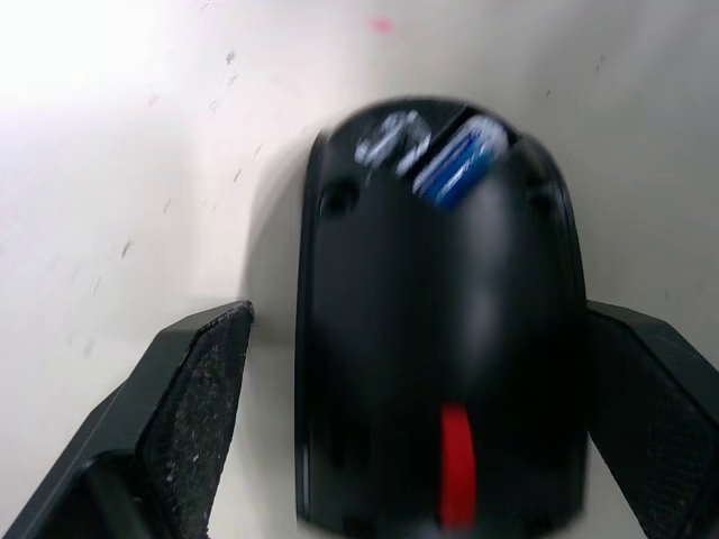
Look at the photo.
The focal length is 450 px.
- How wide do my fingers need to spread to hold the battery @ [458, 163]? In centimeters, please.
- Approx. 1.0 cm
